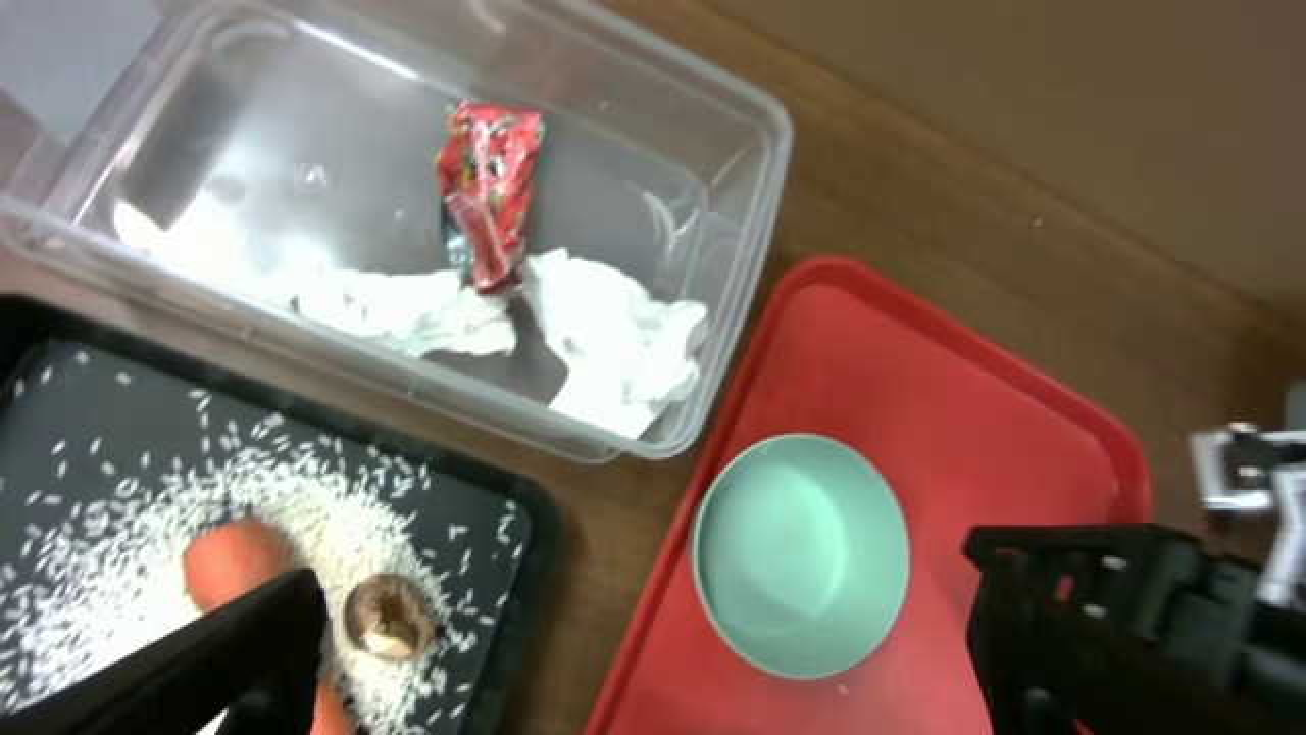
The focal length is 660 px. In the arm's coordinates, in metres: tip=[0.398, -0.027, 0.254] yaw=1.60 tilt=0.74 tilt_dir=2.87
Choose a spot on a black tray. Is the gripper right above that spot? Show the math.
Black tray: at (103, 356)
Where the gripper would land: (517, 550)
Error right in the picture ≈ -0.198 m
Error up in the picture ≈ 0.088 m
Picture right, in the arm's axes = (cos(yaw), sin(yaw)) = (cos(1.60), sin(1.60)) = (-0.029, 1.000)
Picture up, in the arm's axes = (-sin(yaw), cos(yaw)) = (-1.000, -0.029)
Move = error right * picture right + error up * picture up = -0.198 * (-0.029, 1.000) + 0.088 * (-1.000, -0.029) = (-0.082, -0.201) m
Goal = tip + move = (0.398, -0.027) + (-0.082, -0.201) = (0.316, -0.228) m
Length of the move = sqrt((-0.082)^2 + (-0.201)^2) = 0.217 m
Lined up (within 0.02 m)? 0.217 >= 0.02, so no
